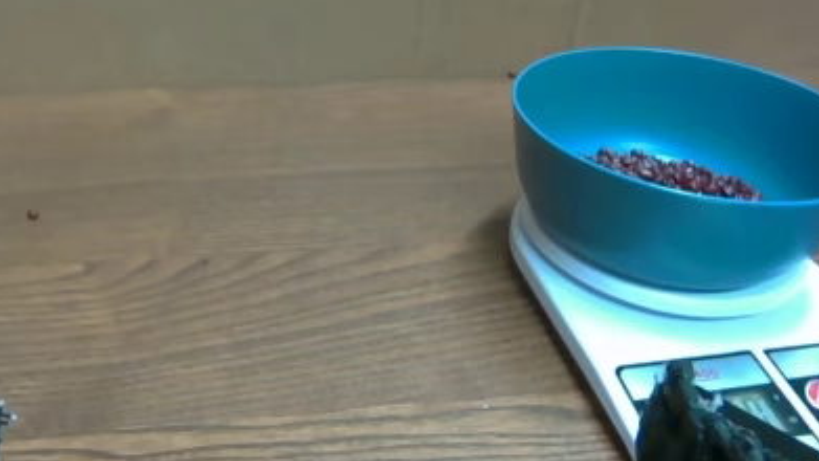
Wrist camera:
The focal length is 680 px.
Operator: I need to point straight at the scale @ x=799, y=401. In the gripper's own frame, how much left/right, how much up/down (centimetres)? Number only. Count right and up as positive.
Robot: (+19.9, -14.1)
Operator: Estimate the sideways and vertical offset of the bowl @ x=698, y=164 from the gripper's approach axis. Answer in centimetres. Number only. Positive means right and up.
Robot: (+21.5, -9.9)
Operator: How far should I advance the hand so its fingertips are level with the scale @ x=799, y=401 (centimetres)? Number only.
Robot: 14.2
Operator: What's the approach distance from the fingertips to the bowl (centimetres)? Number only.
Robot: 28.6
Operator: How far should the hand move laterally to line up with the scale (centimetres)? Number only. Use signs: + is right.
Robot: +19.9
